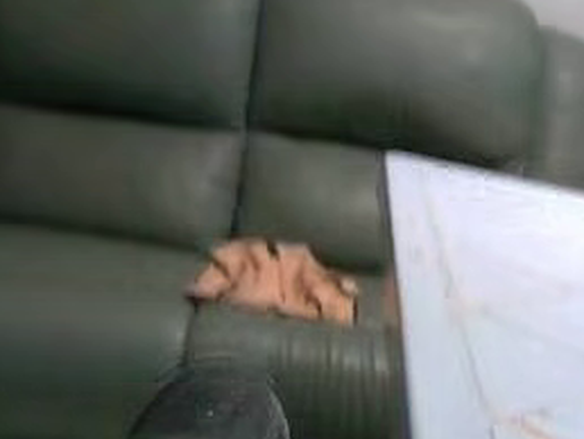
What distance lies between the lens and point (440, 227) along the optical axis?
72.3 centimetres

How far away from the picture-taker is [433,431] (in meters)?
0.37

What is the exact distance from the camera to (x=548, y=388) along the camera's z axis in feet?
1.43

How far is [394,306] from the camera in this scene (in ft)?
1.77

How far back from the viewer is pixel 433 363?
1.448 ft

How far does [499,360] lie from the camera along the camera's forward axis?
46.0 centimetres

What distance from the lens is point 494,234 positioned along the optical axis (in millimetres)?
730

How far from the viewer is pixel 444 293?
22.15 inches

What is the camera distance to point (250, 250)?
1.45 meters
